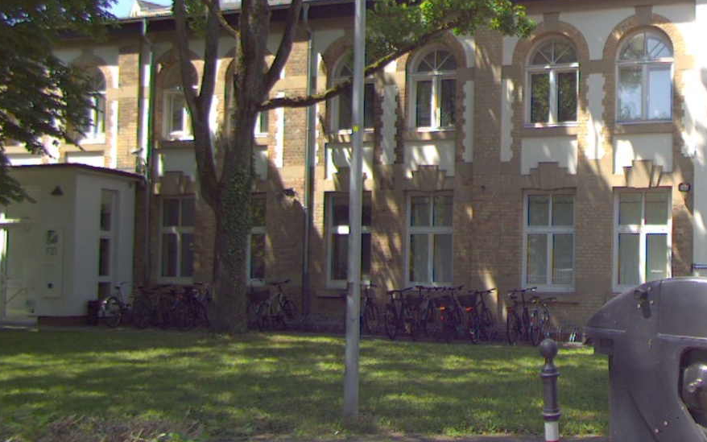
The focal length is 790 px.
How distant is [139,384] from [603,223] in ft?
37.6

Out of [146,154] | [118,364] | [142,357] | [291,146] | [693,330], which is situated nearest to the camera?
[693,330]

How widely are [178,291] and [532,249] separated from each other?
8.28 m

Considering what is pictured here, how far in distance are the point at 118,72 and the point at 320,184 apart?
6674mm

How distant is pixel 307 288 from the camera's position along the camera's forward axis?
20036 mm

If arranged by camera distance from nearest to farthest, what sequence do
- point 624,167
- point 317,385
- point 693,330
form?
point 693,330, point 317,385, point 624,167

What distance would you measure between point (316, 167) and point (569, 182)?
20.7ft

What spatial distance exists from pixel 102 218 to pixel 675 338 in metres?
20.4

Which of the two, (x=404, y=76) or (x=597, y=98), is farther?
(x=404, y=76)

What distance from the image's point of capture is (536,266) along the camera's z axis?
1825cm

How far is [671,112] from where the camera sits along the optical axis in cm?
1641

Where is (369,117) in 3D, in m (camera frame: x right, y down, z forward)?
(0.44, -2.39, 19.49)

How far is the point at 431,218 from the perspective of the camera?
19.5 m

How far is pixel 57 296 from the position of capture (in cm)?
2066

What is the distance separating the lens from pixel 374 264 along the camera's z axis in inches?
758

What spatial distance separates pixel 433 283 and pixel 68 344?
8.38 m

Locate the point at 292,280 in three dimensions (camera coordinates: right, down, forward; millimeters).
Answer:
(-1432, 1416, 20131)

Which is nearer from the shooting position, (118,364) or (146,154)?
(118,364)

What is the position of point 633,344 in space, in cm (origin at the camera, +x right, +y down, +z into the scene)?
(113, 48, 308)

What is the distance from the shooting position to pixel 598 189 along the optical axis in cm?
1701

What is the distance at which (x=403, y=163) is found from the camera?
19126 millimetres

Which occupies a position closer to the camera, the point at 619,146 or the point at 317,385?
the point at 317,385

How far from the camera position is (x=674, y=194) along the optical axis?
16.3 metres
